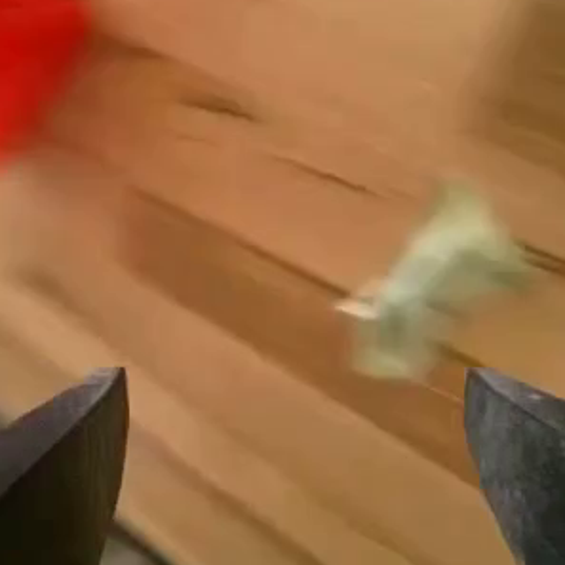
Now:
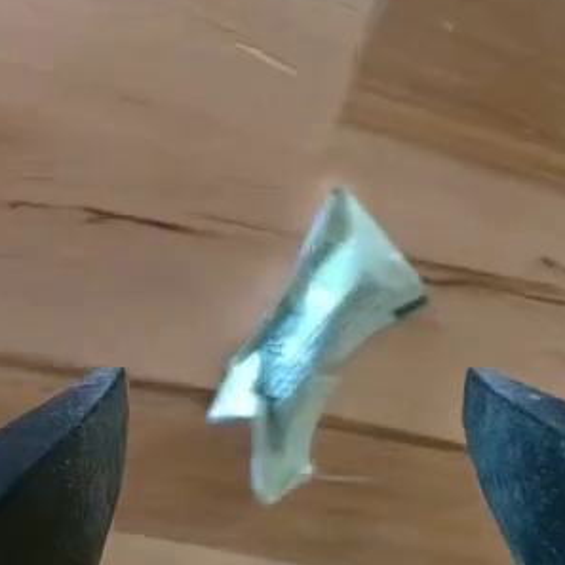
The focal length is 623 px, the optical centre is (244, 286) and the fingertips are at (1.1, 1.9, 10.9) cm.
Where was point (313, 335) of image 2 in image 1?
[426, 279]
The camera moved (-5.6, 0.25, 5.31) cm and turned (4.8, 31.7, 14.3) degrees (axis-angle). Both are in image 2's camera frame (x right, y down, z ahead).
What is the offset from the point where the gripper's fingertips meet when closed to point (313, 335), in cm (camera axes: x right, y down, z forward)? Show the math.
Same point in image 1: (426, 279)
Lens distortion: small
Corrected for the turn = (426, 279) rotated by (-4.8, -31.7, -14.3) degrees = (75, 331)
Shift in x = 75 - 313 = -238 px
Pixels from centre = 75 - 244 = -169 px
Depth = (focal length * move right - pixels from centre * move ahead) / shift = (623 * (-5.6) - (-169) * 5.31) / (-238) = (-3488.8 - (-897.39)) / (-238) = -2591.41 / (-238) = 10.9 cm
Right of the camera = (x - centre x) * depth / focal length = (313 - 244) * 10.9 / 623 = 1.2 cm
Down from the camera = (y - centre y) * depth / focal length = (335 - 286) * 10.9 / 623 = 0.9 cm
Offset = (right, down, depth) - fingertips = (1.2, 0.9, 10.9) - (1.1, 1.9, 10.9) = (0.1, -1.0, 0.0) cm
Would the fingertips close on that exact spot? yes
